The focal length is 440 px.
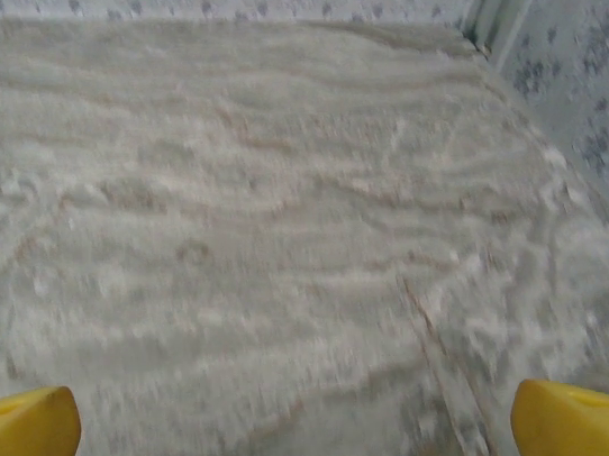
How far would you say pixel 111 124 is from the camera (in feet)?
0.86

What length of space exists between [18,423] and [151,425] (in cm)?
7.9

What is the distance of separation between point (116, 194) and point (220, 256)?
0.223 feet

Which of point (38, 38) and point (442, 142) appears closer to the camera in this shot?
point (442, 142)

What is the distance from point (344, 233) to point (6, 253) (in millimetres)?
155

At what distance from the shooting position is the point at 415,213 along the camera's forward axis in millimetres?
233

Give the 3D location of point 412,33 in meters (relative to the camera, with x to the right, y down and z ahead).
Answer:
(0.097, -0.175, 0.400)

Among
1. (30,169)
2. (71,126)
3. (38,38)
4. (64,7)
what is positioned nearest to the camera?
(30,169)

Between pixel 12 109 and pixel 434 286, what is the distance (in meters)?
0.27

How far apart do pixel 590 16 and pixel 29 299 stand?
439mm

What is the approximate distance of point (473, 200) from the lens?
24.5 cm

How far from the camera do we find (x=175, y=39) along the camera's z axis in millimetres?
348

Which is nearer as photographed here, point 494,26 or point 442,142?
point 442,142

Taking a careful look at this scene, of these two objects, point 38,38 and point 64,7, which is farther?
point 64,7

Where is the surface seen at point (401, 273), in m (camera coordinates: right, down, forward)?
(0.045, 0.021, 0.204)

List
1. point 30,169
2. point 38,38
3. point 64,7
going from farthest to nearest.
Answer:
point 64,7
point 38,38
point 30,169

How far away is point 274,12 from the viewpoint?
428mm

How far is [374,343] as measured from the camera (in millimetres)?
177

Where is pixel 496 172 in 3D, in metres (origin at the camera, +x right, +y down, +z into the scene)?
(0.115, -0.033, 0.266)

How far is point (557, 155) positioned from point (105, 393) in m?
0.29

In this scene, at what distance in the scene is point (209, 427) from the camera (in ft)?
0.48

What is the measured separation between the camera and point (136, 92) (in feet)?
0.95

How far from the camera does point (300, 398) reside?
158 mm
